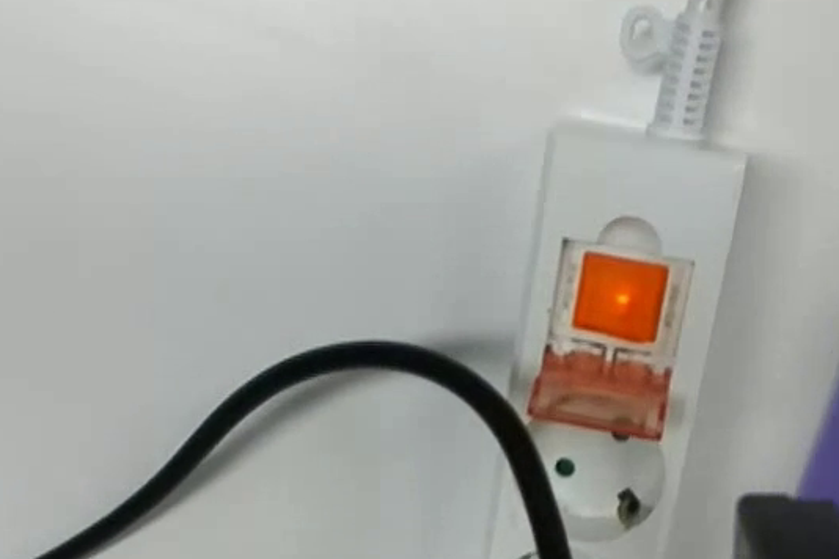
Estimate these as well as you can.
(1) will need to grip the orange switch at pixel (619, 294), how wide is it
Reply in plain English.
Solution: Around 0.9 in, I'd say.
